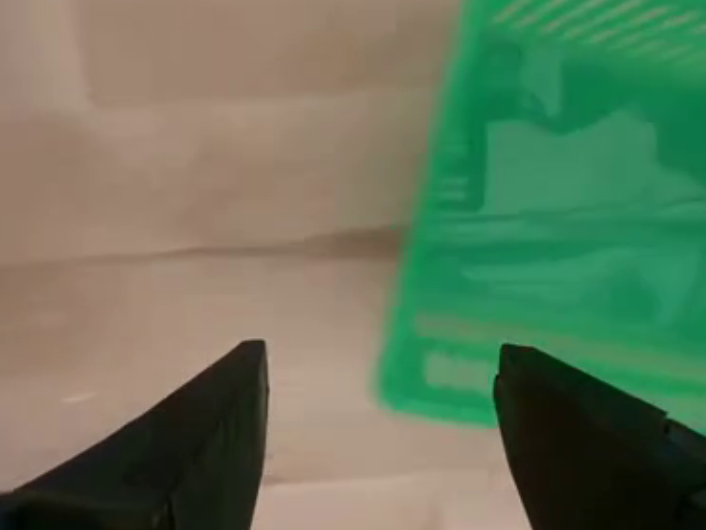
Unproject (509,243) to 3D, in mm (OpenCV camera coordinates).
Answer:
(52, -7, 210)

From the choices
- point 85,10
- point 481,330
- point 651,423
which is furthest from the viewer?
point 481,330

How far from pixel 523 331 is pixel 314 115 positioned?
0.103 m

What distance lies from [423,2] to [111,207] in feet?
0.388

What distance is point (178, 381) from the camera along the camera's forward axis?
22.0cm

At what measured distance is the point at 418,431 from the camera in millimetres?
231

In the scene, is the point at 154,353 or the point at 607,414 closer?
the point at 607,414

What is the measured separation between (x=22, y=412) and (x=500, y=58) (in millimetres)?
205

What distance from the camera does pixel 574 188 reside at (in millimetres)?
206

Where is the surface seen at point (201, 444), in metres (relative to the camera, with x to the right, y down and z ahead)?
(-0.017, 0.020, 0.067)

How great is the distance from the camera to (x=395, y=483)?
0.779 ft

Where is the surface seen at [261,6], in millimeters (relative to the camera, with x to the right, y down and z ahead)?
(-28, -78, 185)

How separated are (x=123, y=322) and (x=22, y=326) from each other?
3.5 cm

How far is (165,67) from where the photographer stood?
0.188m

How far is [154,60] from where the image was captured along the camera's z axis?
18.7 centimetres

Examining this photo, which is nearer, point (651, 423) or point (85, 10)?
point (651, 423)

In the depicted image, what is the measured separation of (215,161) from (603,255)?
13.4 cm

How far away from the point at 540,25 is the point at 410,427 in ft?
0.468

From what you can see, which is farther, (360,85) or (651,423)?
(360,85)

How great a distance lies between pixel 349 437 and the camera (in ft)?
0.756

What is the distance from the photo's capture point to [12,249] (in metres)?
0.202

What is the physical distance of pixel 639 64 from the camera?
0.191 m

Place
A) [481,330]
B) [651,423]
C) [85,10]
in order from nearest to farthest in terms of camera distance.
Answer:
[651,423]
[85,10]
[481,330]
